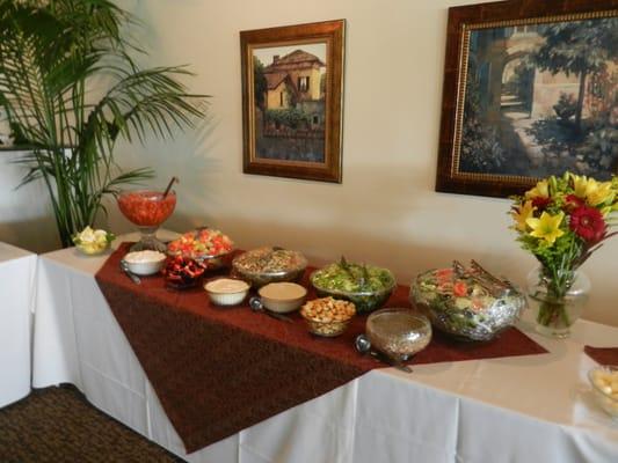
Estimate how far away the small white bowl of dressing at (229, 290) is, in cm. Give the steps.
Opposite edges: (204, 286), (249, 290)
True size: about 14.6 cm
Apparent size = sqrt((249 - 204)^2 + (290 - 286)^2) = 45 px
Focal length: about 460 px
Distance from the camera = focal length * true size / apparent size = 460 * 14.6 / 45 = 149.2 cm
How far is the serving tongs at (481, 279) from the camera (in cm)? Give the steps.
Opposite edges: (452, 263), (517, 292)
True size: about 19.4 cm
Apparent size = sqrt((517 - 452)^2 + (292 - 263)^2) = 71 px
Distance from the camera = focal length * true size / apparent size = 460 * 19.4 / 71 = 125.7 cm
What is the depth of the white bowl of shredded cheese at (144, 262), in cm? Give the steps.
Opposite edges: (122, 261), (164, 260)
True size: about 15.9 cm
Apparent size = sqrt((164 - 122)^2 + (261 - 260)^2) = 42 px
Distance from the camera = focal length * true size / apparent size = 460 * 15.9 / 42 = 174.1 cm
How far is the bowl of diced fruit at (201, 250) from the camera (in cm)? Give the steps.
Opposite edges: (169, 242), (228, 263)
True size: about 23.5 cm
Apparent size = sqrt((228 - 169)^2 + (263 - 242)^2) = 63 px
Distance from the camera = focal length * true size / apparent size = 460 * 23.5 / 63 = 171.6 cm
